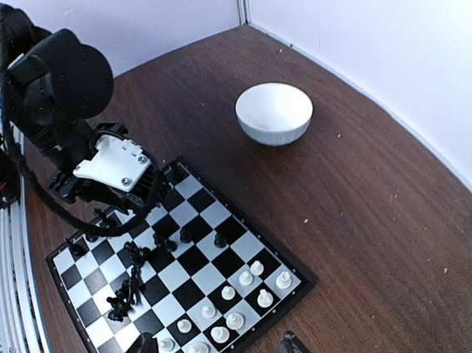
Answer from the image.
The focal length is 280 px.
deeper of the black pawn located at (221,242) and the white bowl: the white bowl
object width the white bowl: 115 mm
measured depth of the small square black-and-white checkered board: 338 mm
